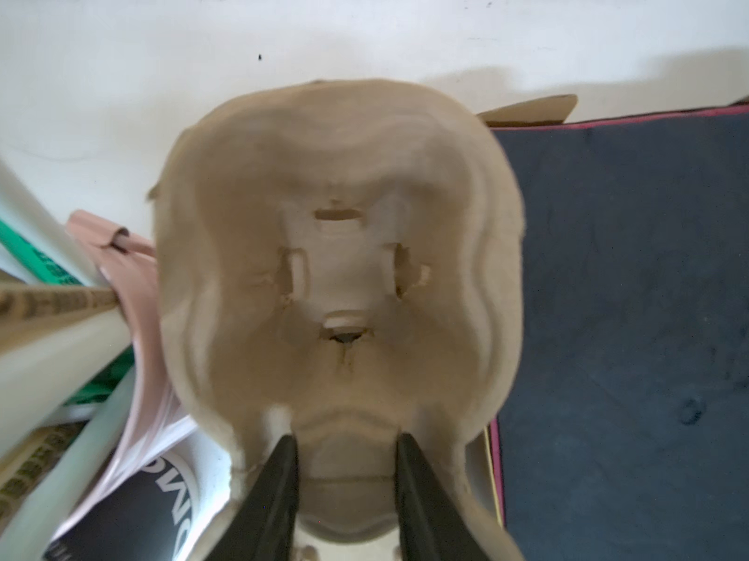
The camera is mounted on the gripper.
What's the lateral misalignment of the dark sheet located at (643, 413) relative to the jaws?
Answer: right: 13 cm
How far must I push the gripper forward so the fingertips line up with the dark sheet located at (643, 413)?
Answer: 4 cm
